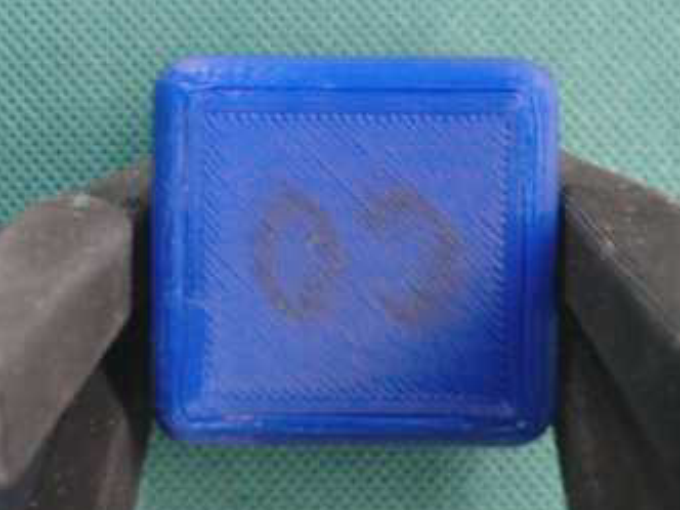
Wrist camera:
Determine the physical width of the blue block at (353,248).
1.6in.
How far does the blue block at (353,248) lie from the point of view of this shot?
5.0in.
